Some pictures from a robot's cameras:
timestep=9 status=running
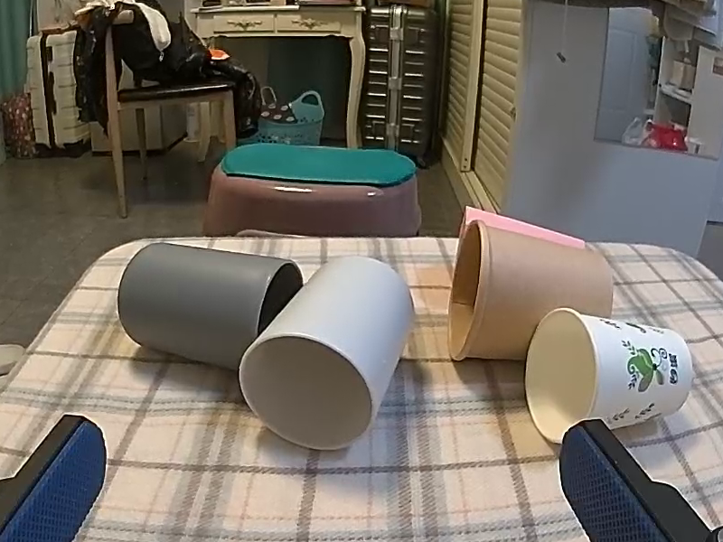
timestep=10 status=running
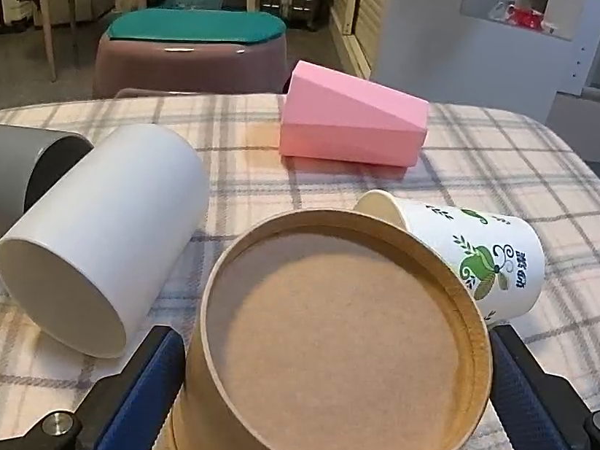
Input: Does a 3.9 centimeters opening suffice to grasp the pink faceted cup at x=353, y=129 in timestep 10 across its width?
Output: No.
